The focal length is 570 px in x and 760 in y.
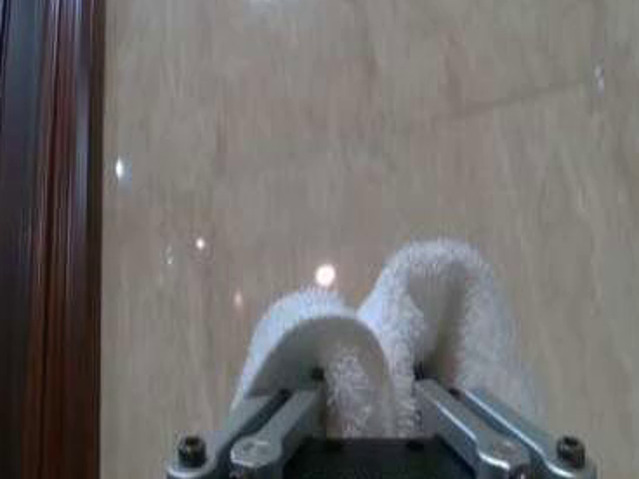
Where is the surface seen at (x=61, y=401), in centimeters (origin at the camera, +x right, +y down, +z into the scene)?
(-18.8, 8.8, 42.2)

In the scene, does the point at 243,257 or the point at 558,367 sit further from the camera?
the point at 243,257

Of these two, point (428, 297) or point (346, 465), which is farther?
point (428, 297)

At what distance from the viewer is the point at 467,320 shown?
0.18 m

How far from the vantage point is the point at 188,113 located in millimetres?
506

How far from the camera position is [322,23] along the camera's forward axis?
1.677ft

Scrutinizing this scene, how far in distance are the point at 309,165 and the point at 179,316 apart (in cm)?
13.8

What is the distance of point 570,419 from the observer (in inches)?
15.16

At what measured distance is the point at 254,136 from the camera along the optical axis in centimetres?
48.8

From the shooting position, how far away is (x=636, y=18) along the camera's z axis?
46.3 centimetres

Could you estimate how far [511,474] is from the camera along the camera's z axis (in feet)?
0.42

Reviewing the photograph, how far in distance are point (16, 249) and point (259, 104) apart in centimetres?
29.6

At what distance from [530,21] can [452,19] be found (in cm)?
6.6

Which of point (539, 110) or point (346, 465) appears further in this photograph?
point (539, 110)

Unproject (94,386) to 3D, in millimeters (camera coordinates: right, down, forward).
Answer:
(-165, 80, 425)

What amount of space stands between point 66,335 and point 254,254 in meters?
0.15

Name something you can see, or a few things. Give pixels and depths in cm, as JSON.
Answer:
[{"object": "towel", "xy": [384, 320], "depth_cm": 18.1}]

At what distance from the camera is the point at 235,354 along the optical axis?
0.43 meters
